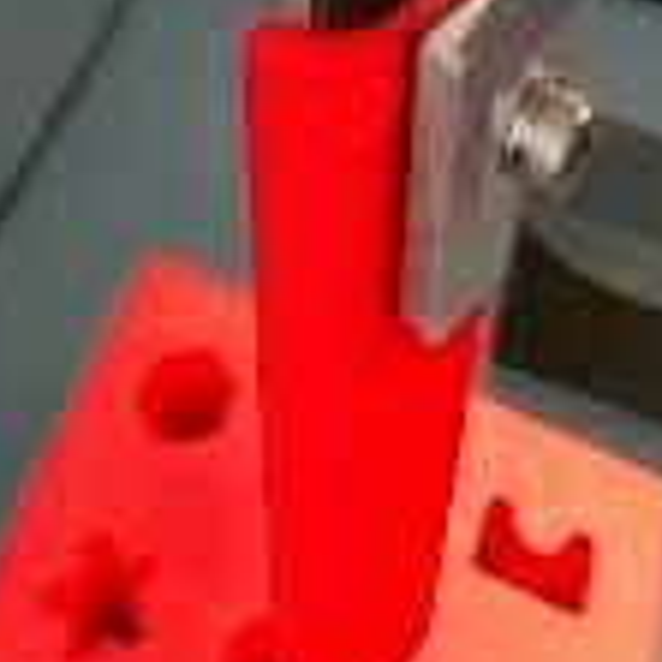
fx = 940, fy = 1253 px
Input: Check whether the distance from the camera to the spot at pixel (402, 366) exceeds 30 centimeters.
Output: nope
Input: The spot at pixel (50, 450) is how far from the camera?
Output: 35.4 centimeters
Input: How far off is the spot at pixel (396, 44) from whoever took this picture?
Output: 13.0 centimeters
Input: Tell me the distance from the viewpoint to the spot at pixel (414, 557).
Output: 20.5 centimeters
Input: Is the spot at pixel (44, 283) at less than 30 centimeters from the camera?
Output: nope
